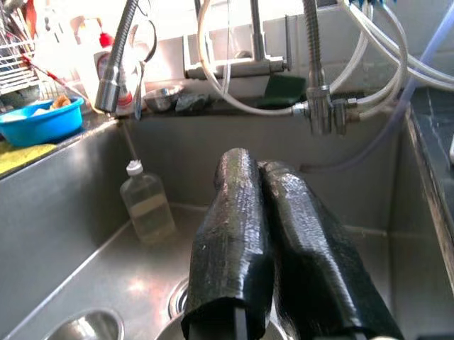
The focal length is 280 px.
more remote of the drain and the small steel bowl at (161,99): the small steel bowl
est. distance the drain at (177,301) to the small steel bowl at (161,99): 37.1 cm
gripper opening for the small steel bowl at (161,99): 7.5 cm
